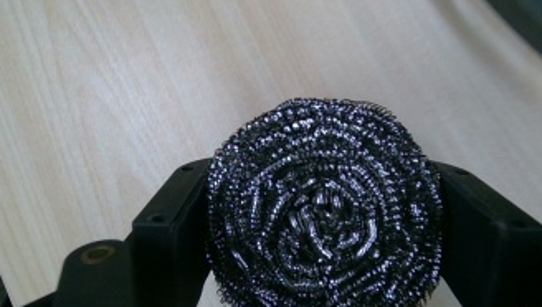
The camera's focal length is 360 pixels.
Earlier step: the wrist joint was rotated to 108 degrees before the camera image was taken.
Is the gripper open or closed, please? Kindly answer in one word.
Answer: Open
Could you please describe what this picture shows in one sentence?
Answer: A round, coiled metal scourer sits between the black fingers of a gripper, above a light wood-grain surface.
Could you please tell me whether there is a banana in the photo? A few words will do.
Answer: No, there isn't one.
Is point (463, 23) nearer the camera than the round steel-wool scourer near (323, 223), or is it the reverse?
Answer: round steel-wool scourer near (323, 223)
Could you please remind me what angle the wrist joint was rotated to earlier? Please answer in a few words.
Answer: 108 degrees
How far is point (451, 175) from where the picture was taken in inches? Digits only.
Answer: 3.3
